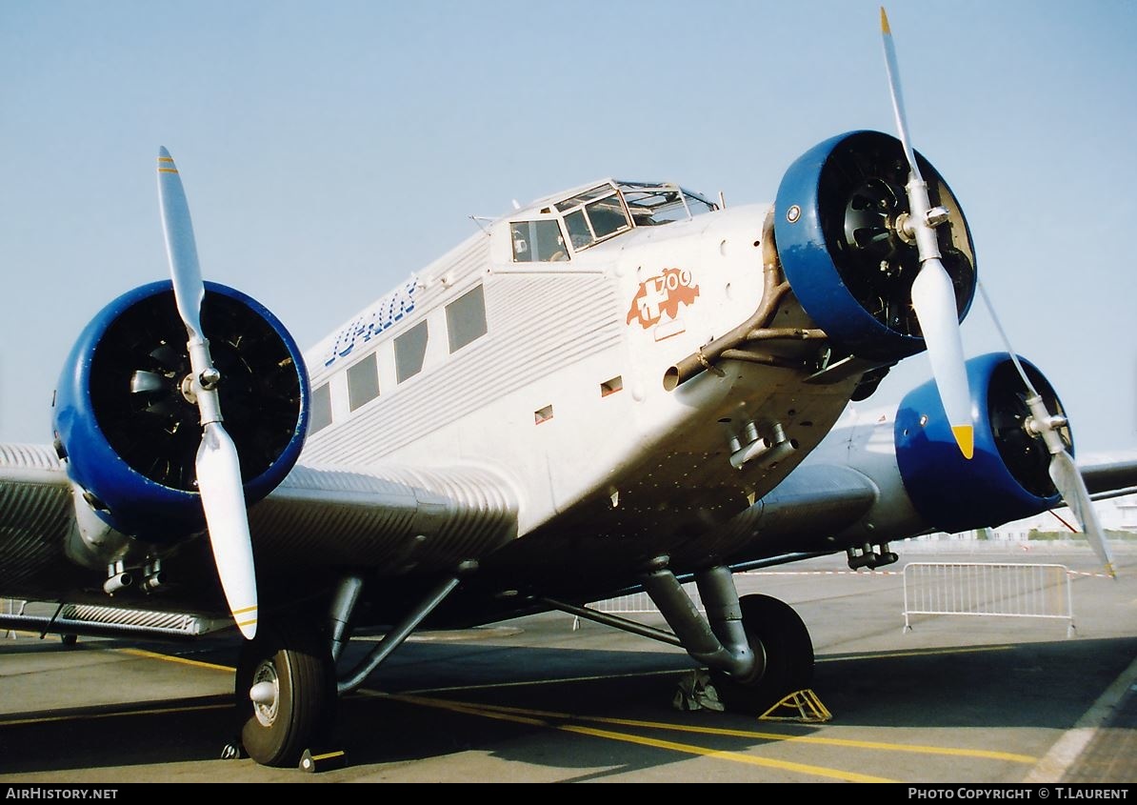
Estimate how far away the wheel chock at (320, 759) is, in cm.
695.3
